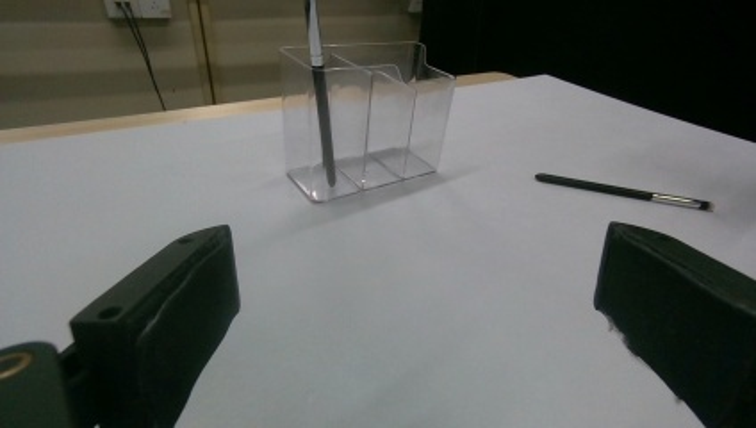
How wide is the organizer, so I know how far to open the claw (inches)? Return JSON.
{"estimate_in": 5}
Identify the one closer to the camera: the organizer or the pen at column 651, row 197. Return JSON.
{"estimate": "organizer"}
Can you measure the organizer at column 389, row 93 to the pen at column 651, row 197 (inches)? Return JSON.
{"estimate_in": 10}
